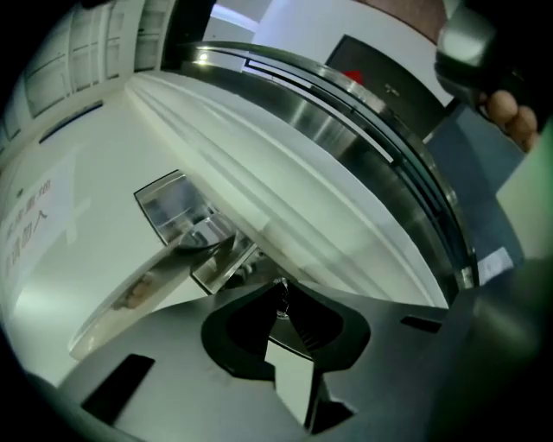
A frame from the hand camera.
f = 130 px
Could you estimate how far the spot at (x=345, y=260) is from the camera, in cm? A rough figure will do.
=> 14 centimetres from the camera.
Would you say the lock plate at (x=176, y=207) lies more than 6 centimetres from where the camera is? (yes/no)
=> Yes
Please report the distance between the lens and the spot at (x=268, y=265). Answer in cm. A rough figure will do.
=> Its depth is about 12 centimetres.
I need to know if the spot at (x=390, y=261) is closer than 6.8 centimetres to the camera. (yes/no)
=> No
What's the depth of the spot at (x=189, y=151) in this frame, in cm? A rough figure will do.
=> I'd say 14 centimetres.
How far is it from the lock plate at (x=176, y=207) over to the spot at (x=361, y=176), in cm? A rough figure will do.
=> About 39 centimetres, straight-line.
